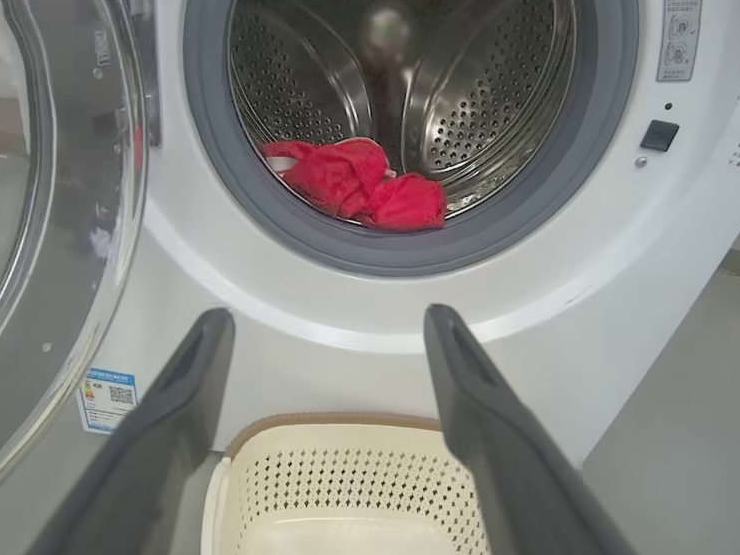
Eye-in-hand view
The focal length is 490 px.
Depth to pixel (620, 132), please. Roughly 367 mm.
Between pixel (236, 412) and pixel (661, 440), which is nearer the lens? Pixel (236, 412).
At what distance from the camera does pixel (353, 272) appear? Roughly 438 mm.
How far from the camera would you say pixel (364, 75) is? Roughly 623 mm.
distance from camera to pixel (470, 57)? Roughly 579 mm.
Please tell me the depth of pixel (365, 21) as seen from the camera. Roughly 581 mm.
